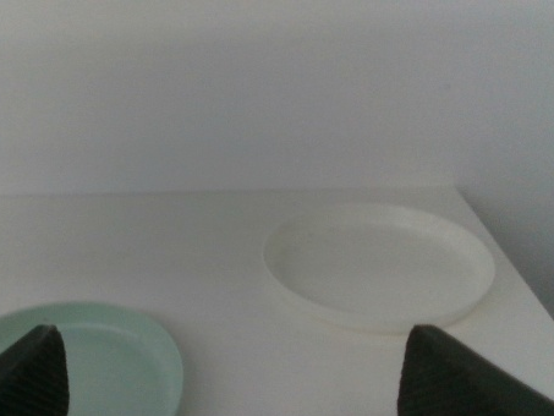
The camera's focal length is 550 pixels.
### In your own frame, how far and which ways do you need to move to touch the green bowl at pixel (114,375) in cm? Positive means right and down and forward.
-7.0, 16.4, 22.3

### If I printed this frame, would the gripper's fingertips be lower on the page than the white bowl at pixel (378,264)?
yes

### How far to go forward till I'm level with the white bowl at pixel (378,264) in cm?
35.2

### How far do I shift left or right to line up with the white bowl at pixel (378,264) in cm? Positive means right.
14.8

